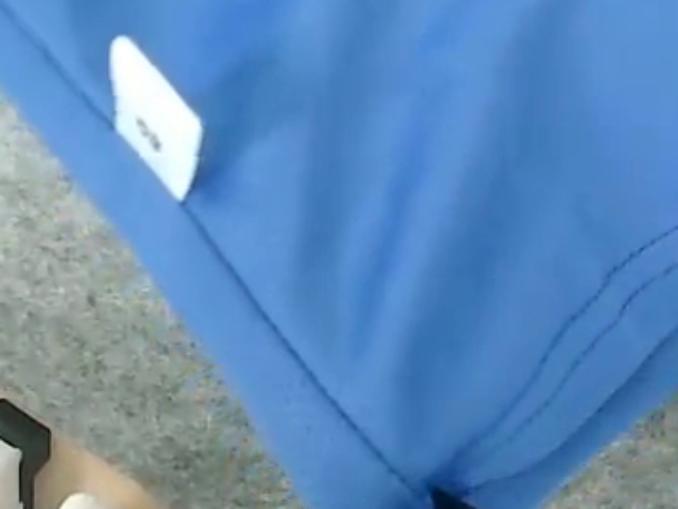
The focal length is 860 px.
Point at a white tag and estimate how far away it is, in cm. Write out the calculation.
Position in the image: (155, 117)
Edge pixels: (108, 67), (197, 169)
Size in the image = √((197 − 108)² + (169 − 67)²) = 135 px
Real size ≈ 2.2 cm
Depth = focal length × real size ÷ size in the image = 860 × 2.2 ÷ 135 = 14.0 cm
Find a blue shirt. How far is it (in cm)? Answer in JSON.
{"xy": [463, 178], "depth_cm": 15.2}
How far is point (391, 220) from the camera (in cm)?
15.1
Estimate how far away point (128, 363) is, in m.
0.195
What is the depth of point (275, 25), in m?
0.145
